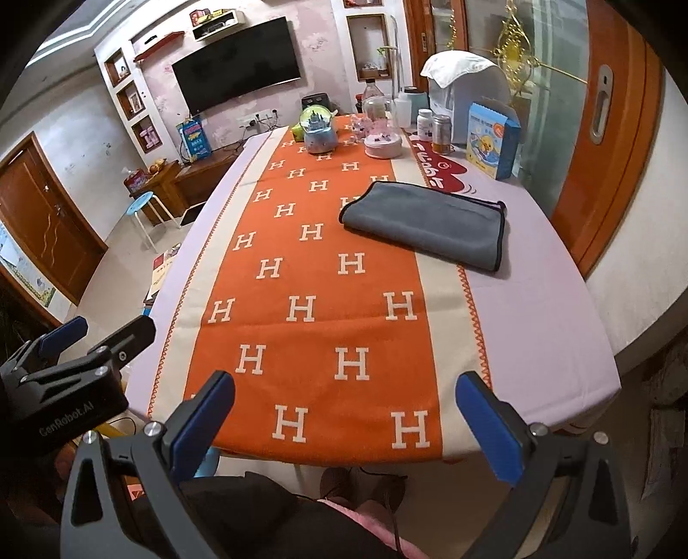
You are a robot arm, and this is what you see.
please estimate depth for point (540, 427)
[inches] Number only.
2.6
please estimate depth for point (513, 204)
[inches] Number only.
18.9
please estimate depth for point (348, 406)
[inches] Number only.
12.2
